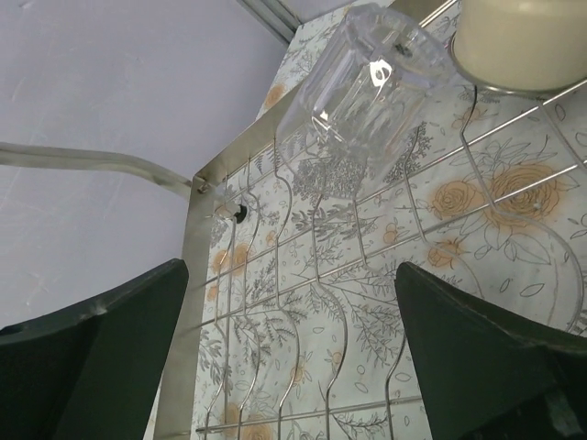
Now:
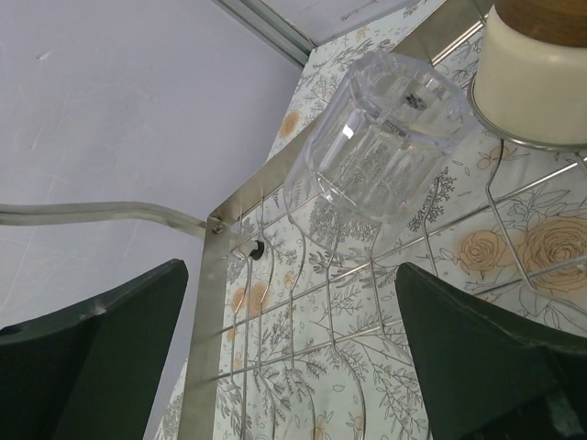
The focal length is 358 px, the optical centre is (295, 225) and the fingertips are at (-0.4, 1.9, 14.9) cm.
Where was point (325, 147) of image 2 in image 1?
[319, 90]
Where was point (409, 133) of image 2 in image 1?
[399, 69]
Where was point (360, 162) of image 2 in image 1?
[353, 102]
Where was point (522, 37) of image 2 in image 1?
out of view
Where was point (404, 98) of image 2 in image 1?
[393, 46]
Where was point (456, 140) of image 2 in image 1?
[437, 83]
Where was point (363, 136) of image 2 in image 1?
[357, 77]
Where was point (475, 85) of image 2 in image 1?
[455, 41]
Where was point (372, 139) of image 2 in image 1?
[365, 78]
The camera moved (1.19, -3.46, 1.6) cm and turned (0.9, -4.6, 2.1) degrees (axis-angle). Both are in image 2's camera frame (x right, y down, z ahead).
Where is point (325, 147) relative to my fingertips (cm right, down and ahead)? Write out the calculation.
In image 1: (319, 90)
Lens distortion: small
Without the rotation = (319, 90) rotated by (-0.9, 4.6, -2.1) degrees = (343, 94)
Parallax in y = 94 - 147 = -53 px
Pixels from centre = 94 - 225 = -131 px
Depth = (focal length · move down - pixels from centre · move ahead) / parallax = (358 · (-3.46) - (-131) · 1.6) / (-53) = (-1238.68 - (-209.6)) / (-53) = -1029.08 / (-53) = 19.4 cm
Right of the camera = (x - centre x) · depth / focal length = (325 - 295) · 19.4 / 358 = 1.6 cm
Down from the camera = (y - centre y) · depth / focal length = (147 - 225) · 19.4 / 358 = -4.2 cm
Offset = (right, down, depth) - fingertips = (1.6, -4.2, 19.4) - (-0.4, 1.9, 14.9) = (2.0, -6.1, 4.5) cm
Between the fingers? no
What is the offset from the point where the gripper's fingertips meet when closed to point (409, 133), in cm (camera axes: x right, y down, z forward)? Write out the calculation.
In image 1: (399, 69)
Lens distortion: small
Without the rotation = (399, 69) rotated by (-0.9, 4.6, -2.1) degrees = (424, 67)
Parallax in y = 67 - 133 = -66 px
Pixels from centre = 67 - 225 = -158 px
Depth = (focal length · move down - pixels from centre · move ahead) / parallax = (358 · (-3.46) - (-158) · 1.6) / (-66) = (-1238.68 - (-252.8)) / (-66) = -985.88 / (-66) = 14.9 cm
Right of the camera = (x - centre x) · depth / focal length = (409 - 295) · 14.9 / 358 = 4.7 cm
Down from the camera = (y - centre y) · depth / focal length = (133 - 225) · 14.9 / 358 = -3.8 cm
Offset = (right, down, depth) - fingertips = (4.7, -3.8, 14.9) - (-0.4, 1.9, 14.9) = (5.1, -5.7, 0.0) cm
Between the fingers? no
